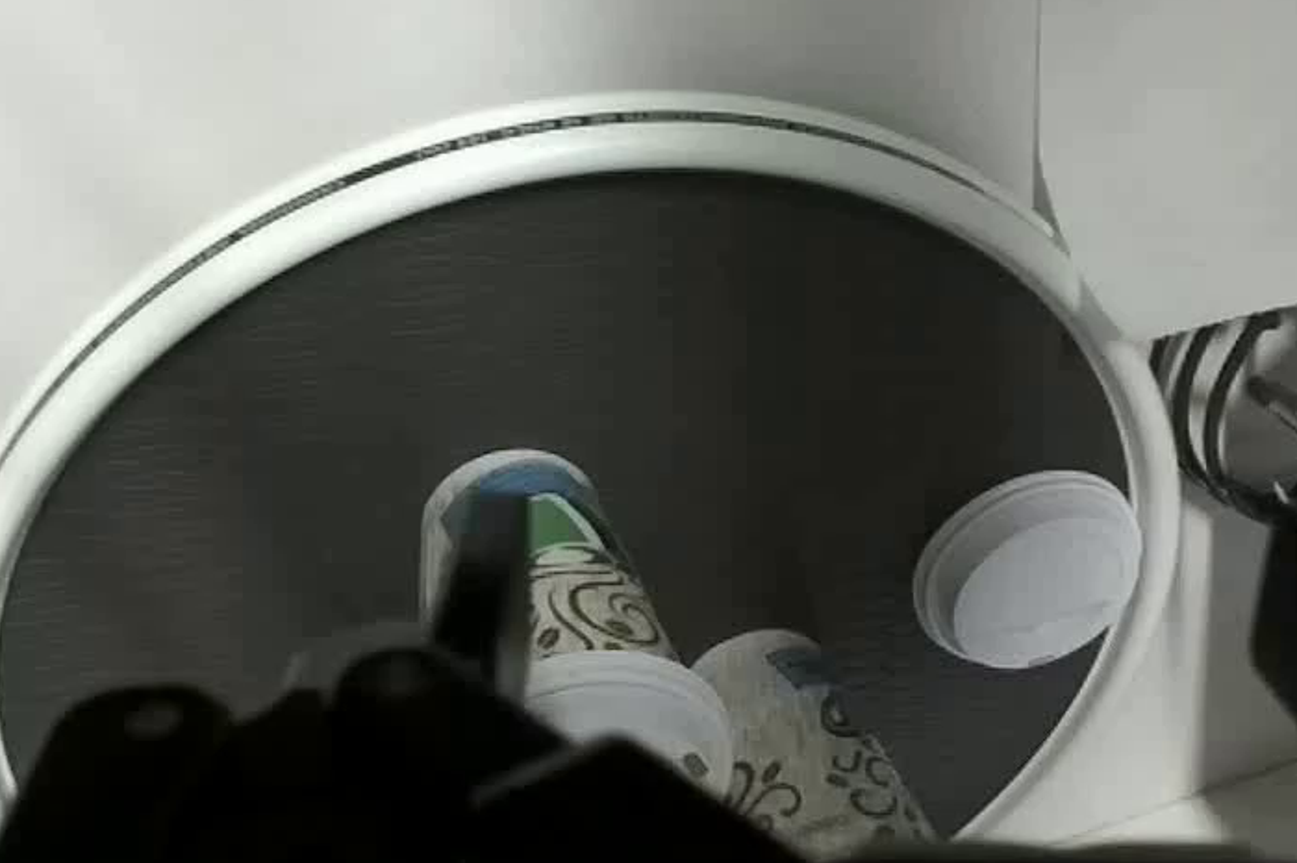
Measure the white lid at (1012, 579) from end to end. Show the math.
True span ≈ 8.8 cm
Opposite edges: (922, 625), (1134, 519)
Apparent span = √((1134 − 922)² + (625 − 519)²) = 237 px
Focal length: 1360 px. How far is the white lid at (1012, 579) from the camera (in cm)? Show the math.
Depth = focal length × true span ÷ apparent span = 1360 × 8.8 ÷ 237 = 50.5 cm
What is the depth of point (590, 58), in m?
0.379
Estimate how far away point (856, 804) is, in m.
0.449
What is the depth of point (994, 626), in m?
0.522
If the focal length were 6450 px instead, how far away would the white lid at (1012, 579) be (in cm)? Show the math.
Depth = focal length × true span ÷ apparent span = 6450 × 8.8 ÷ 237 = 239.5 cm
